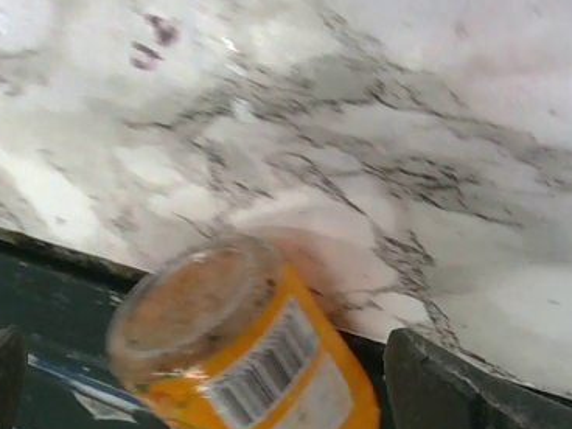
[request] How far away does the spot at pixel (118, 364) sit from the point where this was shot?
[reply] 17.8 cm
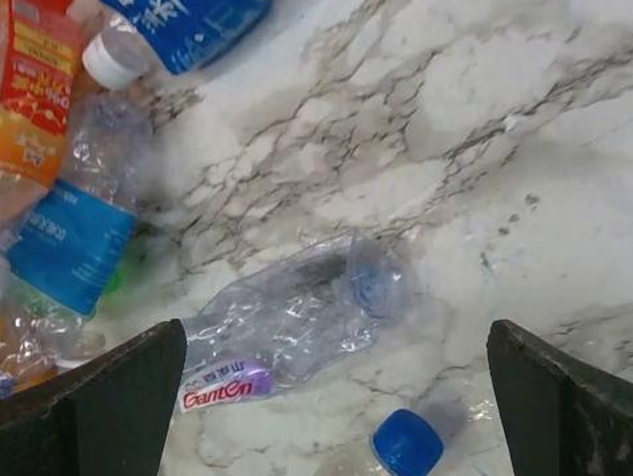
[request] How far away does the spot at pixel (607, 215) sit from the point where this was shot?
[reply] 21.7 cm
